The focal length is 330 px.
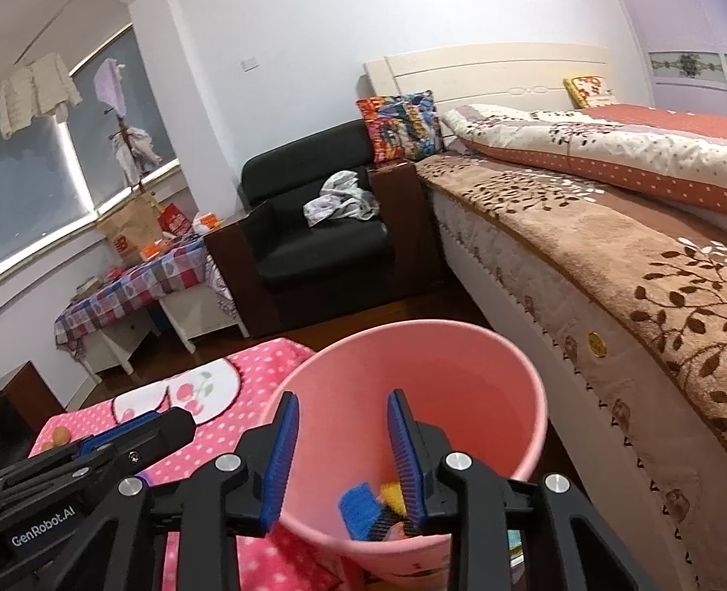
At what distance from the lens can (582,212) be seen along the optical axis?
48.2 centimetres

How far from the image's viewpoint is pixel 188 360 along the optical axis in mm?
1535

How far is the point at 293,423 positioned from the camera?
4.13 inches

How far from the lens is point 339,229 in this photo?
134.2cm

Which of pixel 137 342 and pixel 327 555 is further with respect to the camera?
pixel 137 342

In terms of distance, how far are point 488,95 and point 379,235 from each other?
1.151 metres

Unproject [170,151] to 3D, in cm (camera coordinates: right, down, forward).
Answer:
(-121.5, -94.7, 173.0)

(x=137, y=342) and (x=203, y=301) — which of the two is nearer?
(x=203, y=301)

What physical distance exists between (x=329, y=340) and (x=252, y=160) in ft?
3.718

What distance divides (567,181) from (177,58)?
2.074 metres

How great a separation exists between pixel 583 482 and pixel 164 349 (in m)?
2.081

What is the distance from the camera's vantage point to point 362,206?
1.368 m

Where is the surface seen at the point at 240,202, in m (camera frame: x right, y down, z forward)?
(-0.716, -0.559, 1.815)

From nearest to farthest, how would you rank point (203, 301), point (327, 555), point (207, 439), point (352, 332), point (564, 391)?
point (327, 555) → point (207, 439) → point (564, 391) → point (352, 332) → point (203, 301)

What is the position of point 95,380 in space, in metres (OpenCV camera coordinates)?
(-1.769, 0.536, 1.622)

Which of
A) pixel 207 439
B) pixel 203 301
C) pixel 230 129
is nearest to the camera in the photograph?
pixel 207 439

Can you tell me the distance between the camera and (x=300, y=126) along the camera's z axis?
5.681ft

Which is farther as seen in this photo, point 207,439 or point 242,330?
point 242,330

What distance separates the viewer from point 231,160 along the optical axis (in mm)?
1771

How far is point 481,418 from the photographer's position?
0.974ft

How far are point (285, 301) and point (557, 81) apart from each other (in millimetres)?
2054

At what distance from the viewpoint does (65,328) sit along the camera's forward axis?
1.402 m

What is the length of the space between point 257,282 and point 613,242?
1.251 meters
